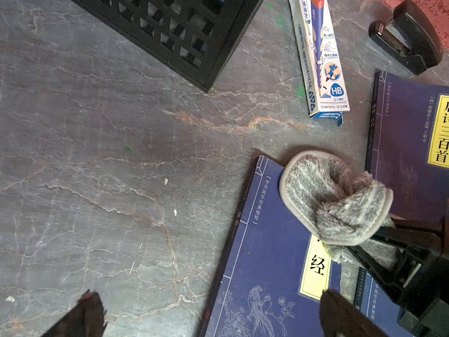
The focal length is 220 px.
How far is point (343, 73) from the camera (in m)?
0.30
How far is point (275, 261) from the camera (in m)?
0.22
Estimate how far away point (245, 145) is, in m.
0.24
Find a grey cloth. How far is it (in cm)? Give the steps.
Location: (340, 203)
Edges: (324, 245), (361, 173)
Span in the image = sqrt((361 - 324)**2 + (245 - 173)**2) = 81 px
Real span ~ 7.7 cm
Depth = focal length * real span / span in the image = 220 * 7.7 / 81 = 20.9 cm
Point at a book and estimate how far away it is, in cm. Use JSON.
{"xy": [261, 334], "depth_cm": 20.9}
